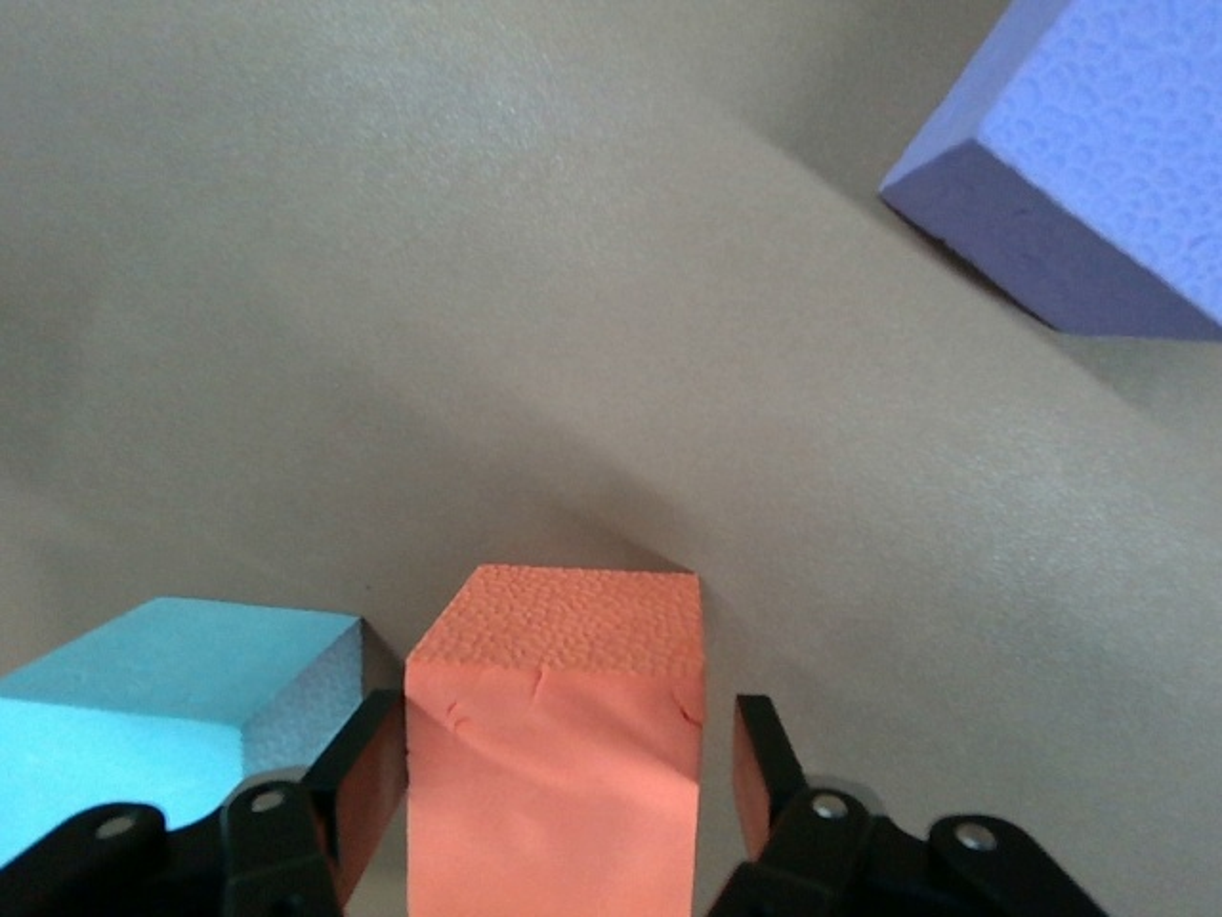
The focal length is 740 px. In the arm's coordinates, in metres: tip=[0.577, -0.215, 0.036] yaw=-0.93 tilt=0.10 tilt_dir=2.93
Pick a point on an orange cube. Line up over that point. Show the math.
Orange cube: pixel (556, 652)
Where the gripper would land: (570, 746)
Error right in the picture ≈ -0.001 m
Error up in the picture ≈ 0.026 m
Picture right, in the arm's axes = (cos(yaw), sin(yaw)) = (cos(-0.93), sin(-0.93)) = (0.598, -0.802)
Picture up, in the arm's axes = (-sin(yaw), cos(yaw)) = (0.802, 0.598)
Move = error right * picture right + error up * picture up = -0.001 * (0.598, -0.802) + 0.026 * (0.802, 0.598) = (0.020, 0.016) m
Target = tip + move = (0.577, -0.215) + (0.020, 0.016) = (0.597, -0.199) m
Distance to move = sqrt(0.020^2 + 0.016^2) = 0.026 m
Lined up already (within 0.02 m)? 0.026 >= 0.02, so no
